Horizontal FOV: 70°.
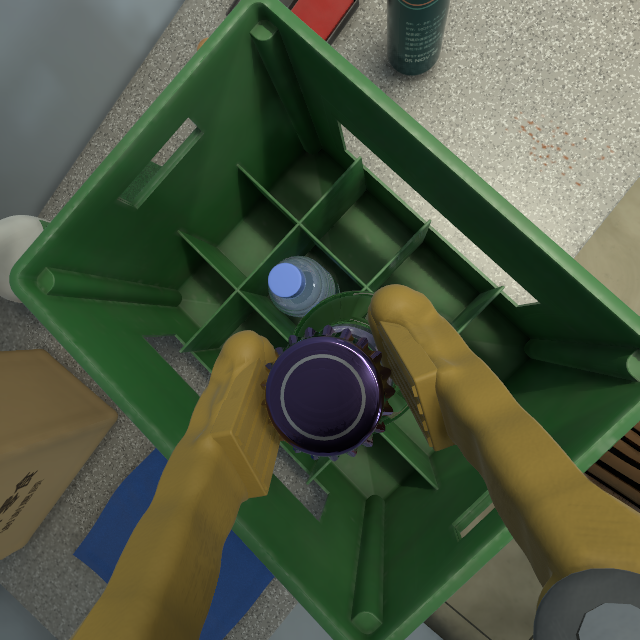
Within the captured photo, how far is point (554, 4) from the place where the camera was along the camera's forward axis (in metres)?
0.560

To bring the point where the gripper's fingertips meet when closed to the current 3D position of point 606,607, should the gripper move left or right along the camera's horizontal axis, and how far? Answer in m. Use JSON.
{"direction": "right", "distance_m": 0.028}

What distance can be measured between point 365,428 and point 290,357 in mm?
23

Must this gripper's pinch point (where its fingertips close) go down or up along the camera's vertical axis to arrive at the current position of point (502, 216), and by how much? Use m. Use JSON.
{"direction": "up", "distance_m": 0.079}

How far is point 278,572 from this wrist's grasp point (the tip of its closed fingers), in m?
0.257

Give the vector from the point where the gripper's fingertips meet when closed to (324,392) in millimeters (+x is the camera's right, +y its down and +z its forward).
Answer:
(-2, 7, -31)

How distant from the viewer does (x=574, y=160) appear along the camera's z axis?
1.816 ft

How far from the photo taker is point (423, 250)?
567mm

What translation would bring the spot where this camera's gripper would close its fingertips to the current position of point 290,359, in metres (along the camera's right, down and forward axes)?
(-0.009, 0.000, -0.030)

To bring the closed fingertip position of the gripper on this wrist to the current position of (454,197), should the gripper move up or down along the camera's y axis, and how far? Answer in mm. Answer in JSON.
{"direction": "up", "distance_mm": 103}

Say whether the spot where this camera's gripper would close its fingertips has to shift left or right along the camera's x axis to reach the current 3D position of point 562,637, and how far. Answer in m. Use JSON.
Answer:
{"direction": "right", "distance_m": 0.023}

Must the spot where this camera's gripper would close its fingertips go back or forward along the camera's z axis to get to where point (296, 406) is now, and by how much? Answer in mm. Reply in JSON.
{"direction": "back", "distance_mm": 30}

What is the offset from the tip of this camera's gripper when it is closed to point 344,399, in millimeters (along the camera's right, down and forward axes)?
(3, 8, -32)

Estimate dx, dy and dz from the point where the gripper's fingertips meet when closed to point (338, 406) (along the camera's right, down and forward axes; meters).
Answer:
(0.002, 0.010, -0.032)

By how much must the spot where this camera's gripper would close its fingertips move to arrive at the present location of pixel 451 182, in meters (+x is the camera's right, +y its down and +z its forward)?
(0.092, -0.108, 0.194)

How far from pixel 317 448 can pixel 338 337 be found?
0.084 ft

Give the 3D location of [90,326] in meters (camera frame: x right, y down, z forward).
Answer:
(-0.195, 0.006, 0.390)

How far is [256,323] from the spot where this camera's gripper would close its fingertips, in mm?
469

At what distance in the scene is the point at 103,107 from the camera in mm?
637

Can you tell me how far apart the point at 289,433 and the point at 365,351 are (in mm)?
26
